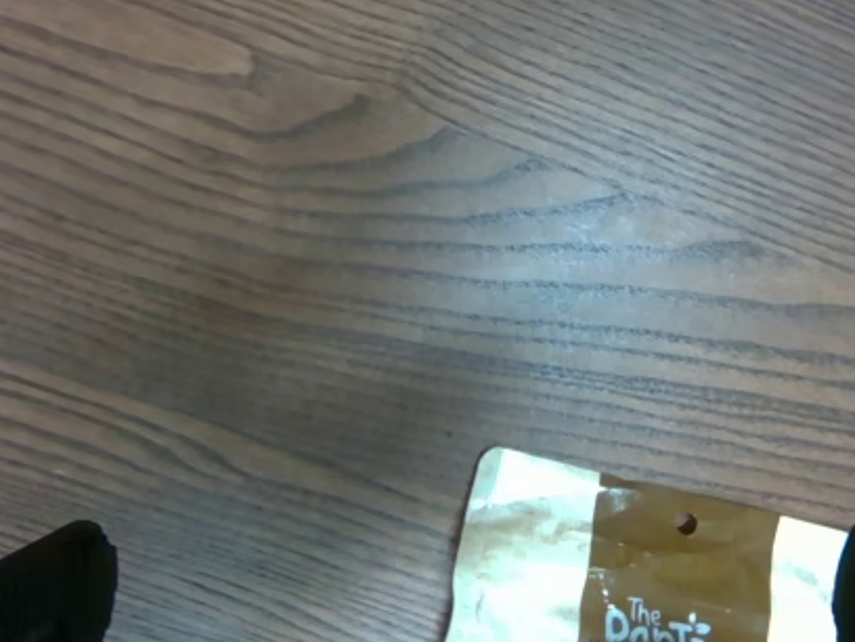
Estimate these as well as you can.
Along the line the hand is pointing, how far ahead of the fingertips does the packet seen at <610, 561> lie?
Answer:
roughly 11.2 centimeters
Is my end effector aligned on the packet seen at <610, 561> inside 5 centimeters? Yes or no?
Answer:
no
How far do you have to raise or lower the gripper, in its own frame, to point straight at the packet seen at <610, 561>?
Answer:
11.4 centimeters down
